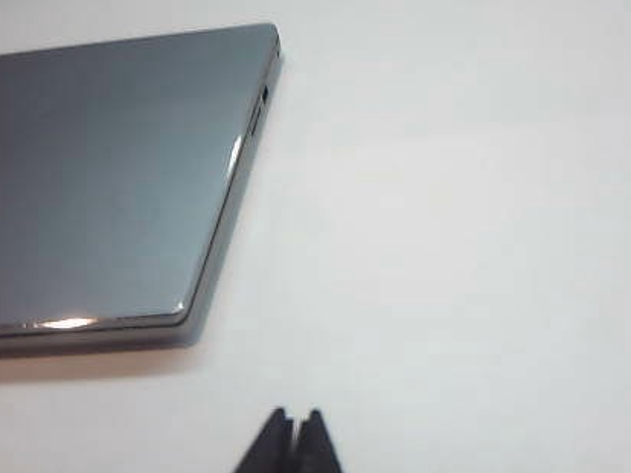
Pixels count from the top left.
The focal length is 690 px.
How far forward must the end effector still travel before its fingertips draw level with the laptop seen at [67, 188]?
about 20.7cm
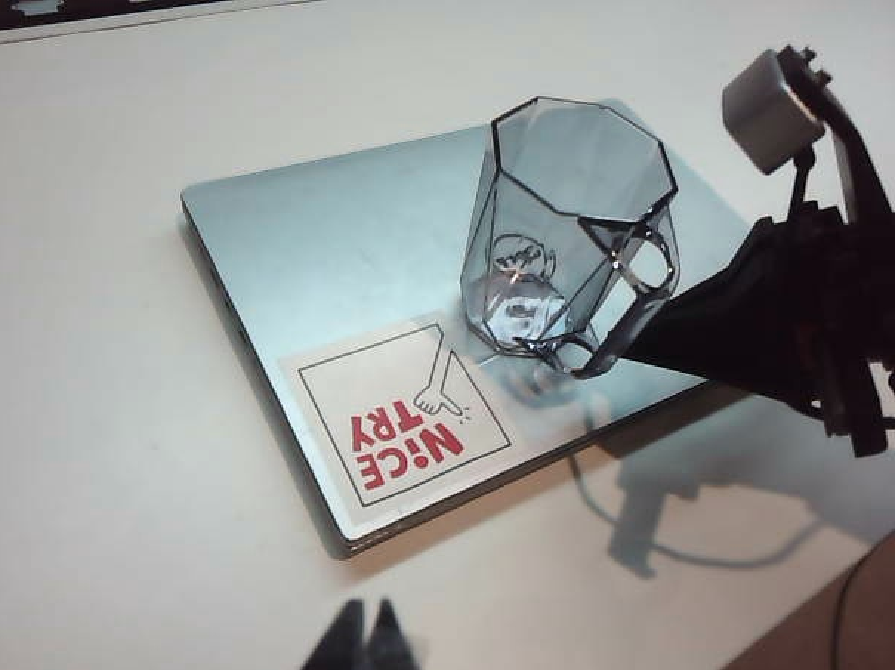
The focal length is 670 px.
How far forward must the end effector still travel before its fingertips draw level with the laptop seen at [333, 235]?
about 29.5cm
